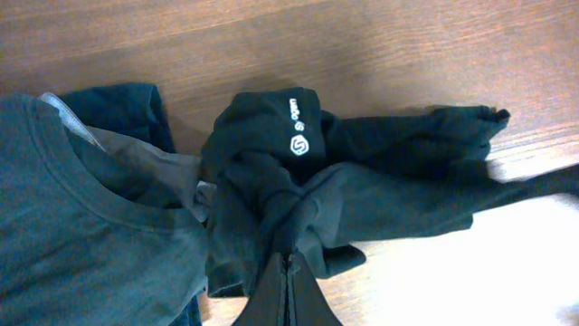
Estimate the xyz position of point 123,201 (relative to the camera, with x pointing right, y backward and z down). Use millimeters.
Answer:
(-155, -271, 35)

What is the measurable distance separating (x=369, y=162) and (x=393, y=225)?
0.081 m

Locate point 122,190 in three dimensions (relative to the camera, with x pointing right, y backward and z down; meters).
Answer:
(-0.164, -0.285, 0.026)

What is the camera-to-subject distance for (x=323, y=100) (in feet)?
1.241

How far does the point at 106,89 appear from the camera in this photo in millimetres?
343

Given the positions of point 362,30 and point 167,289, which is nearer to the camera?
point 167,289

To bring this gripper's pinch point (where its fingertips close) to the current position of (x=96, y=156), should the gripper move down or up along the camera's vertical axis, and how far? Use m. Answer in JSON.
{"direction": "up", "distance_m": 0.041}

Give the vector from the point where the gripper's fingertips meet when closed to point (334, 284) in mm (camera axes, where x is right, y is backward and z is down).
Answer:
(56, -277, 120)

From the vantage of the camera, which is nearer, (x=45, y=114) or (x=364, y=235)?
(x=45, y=114)

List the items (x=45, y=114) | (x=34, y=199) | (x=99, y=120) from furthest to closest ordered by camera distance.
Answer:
(x=99, y=120) → (x=45, y=114) → (x=34, y=199)

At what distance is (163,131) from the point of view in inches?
13.72

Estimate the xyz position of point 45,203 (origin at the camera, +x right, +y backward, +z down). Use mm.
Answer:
(-211, -250, 34)

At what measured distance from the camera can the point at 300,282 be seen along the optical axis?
7.2 centimetres

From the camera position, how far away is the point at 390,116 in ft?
1.264

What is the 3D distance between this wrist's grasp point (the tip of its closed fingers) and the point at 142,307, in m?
0.222

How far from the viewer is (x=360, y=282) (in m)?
0.375

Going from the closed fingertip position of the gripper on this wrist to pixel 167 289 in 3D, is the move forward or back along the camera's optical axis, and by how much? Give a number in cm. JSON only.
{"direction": "forward", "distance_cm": 17.1}

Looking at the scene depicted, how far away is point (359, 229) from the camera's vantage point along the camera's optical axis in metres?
0.350

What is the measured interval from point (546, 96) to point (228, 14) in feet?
1.471

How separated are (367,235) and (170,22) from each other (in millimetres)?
360

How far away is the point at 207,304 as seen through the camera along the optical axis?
0.357 m

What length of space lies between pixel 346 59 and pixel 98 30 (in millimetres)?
312

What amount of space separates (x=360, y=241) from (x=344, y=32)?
0.272 meters

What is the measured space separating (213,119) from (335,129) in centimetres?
15.1

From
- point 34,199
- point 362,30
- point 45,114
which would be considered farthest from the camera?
point 362,30

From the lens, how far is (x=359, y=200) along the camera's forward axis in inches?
13.59

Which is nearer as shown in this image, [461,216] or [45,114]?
[45,114]
